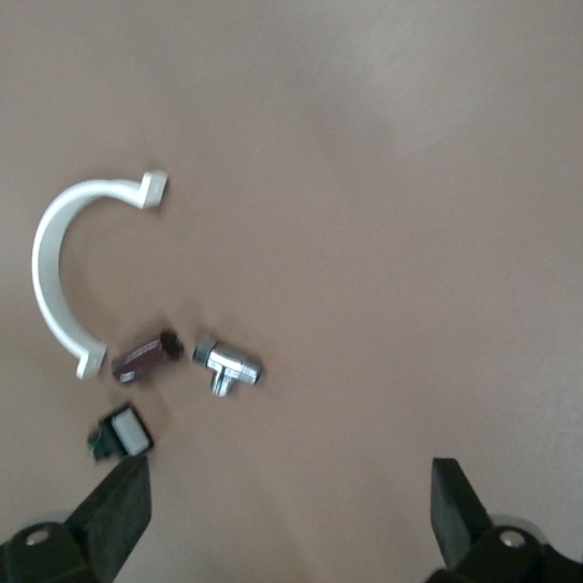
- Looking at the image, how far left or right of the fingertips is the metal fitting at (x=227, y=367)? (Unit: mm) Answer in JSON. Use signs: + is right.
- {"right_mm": -68}
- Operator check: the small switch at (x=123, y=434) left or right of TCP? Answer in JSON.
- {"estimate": "left"}
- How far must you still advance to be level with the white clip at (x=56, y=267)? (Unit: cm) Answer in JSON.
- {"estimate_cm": 29.0}
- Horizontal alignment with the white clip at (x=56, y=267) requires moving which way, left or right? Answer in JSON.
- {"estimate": "left"}
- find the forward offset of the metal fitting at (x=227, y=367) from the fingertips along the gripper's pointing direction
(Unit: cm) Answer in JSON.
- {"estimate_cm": 24.1}
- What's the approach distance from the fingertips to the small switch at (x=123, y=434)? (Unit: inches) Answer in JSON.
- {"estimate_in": 10.4}
